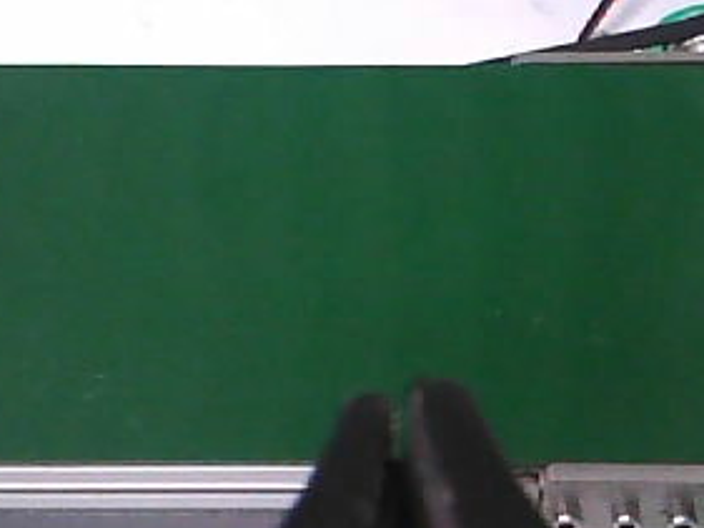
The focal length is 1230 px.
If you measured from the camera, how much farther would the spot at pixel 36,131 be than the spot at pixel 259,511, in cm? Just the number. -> 6.7
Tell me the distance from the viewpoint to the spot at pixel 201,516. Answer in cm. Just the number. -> 32.8
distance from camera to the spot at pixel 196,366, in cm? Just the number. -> 33.3
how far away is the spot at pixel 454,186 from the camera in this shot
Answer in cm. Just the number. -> 37.0
